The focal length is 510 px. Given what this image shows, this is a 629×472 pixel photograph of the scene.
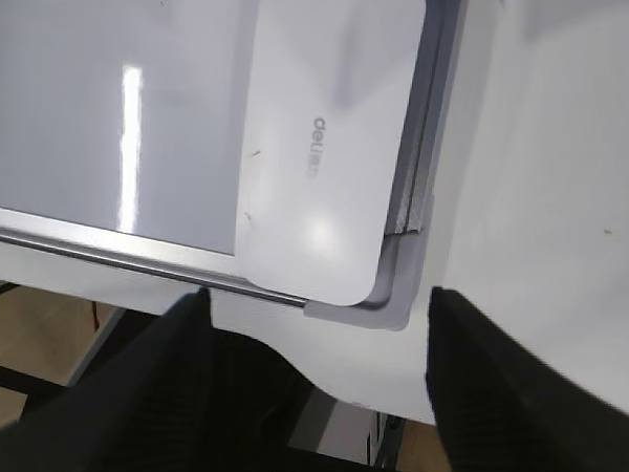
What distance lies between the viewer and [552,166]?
21.8cm

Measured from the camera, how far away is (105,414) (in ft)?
0.237

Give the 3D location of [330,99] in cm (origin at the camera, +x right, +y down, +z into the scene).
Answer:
(0.6, -5.1, 18.9)

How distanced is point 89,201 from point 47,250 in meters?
0.034

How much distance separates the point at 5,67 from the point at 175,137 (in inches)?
3.73

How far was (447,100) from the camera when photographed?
0.215 m

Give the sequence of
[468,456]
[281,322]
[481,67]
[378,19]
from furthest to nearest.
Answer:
[281,322] > [481,67] > [378,19] > [468,456]

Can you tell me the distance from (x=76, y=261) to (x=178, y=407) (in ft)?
0.713

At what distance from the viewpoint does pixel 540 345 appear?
24.0 cm

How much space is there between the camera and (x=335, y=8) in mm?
184

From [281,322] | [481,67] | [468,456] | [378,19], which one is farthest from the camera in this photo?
[281,322]

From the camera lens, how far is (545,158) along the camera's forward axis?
0.714 feet

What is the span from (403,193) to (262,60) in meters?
0.079

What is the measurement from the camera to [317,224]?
8.05 inches

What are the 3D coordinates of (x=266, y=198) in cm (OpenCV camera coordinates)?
(-1.9, -1.5, 20.6)

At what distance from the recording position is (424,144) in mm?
212

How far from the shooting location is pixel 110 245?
263 millimetres

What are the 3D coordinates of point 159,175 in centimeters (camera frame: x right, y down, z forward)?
(-7.5, -2.9, 25.1)

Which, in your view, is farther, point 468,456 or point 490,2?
point 490,2

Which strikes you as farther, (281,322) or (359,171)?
(281,322)

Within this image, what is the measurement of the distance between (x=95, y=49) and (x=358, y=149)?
0.141 metres

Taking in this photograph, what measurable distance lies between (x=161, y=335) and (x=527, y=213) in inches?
7.09
